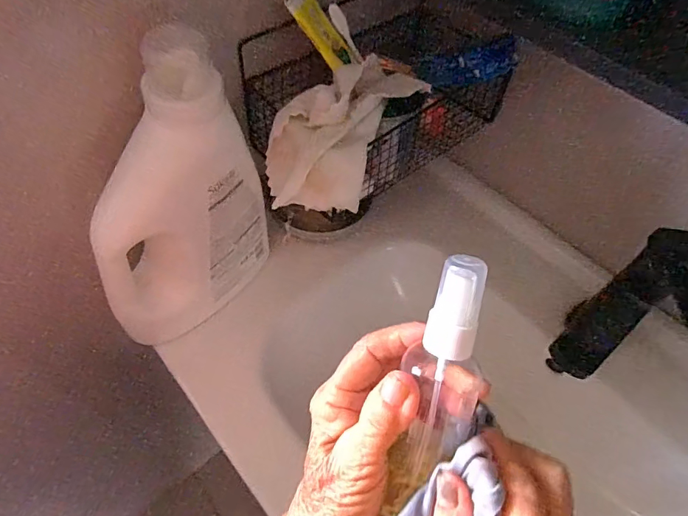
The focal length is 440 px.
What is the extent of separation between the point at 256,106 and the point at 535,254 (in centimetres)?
39.7

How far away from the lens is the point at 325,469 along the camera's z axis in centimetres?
22.4

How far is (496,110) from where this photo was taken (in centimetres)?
54.9

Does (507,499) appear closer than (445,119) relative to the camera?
Yes

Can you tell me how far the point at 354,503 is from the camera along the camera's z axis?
0.21m

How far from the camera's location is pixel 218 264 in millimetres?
466

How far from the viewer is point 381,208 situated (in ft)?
1.84

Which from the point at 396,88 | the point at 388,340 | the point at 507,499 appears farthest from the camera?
the point at 396,88

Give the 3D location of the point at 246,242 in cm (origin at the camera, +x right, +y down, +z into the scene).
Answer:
(-10.8, -1.8, 49.3)

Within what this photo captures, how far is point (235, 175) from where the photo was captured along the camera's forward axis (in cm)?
41.2

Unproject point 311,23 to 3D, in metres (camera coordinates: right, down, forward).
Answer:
(-0.030, -0.220, 0.416)

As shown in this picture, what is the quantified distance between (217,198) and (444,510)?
0.31 m

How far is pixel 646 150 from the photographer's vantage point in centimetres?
50.5

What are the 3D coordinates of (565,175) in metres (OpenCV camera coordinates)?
(0.277, -0.103, 0.554)

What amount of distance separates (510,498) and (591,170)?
1.526 feet

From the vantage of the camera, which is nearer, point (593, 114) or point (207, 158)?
point (207, 158)

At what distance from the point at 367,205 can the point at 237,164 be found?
0.19 meters

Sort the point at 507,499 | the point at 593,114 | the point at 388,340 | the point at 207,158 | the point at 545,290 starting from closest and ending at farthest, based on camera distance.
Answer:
the point at 507,499 < the point at 388,340 < the point at 207,158 < the point at 593,114 < the point at 545,290

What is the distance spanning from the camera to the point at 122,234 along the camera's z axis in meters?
0.37

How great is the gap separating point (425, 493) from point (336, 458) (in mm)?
46

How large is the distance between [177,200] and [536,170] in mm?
434

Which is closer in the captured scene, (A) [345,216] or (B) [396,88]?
(B) [396,88]

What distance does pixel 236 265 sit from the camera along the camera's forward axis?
1.636 feet
